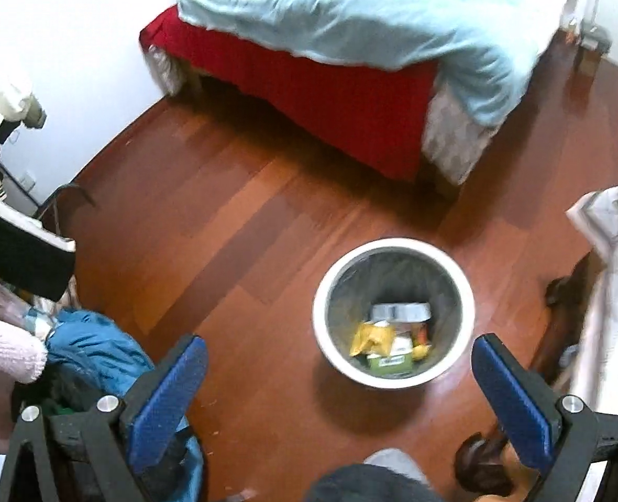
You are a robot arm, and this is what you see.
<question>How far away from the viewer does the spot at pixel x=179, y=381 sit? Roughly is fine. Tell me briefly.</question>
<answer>About 10 centimetres.</answer>
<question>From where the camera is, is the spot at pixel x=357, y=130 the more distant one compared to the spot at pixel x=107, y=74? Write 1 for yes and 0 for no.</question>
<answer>0</answer>
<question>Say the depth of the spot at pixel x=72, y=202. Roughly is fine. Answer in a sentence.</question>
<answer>That's 125 centimetres.</answer>
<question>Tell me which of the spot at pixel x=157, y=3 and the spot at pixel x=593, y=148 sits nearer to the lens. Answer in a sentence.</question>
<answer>The spot at pixel x=593, y=148 is nearer the lens.</answer>
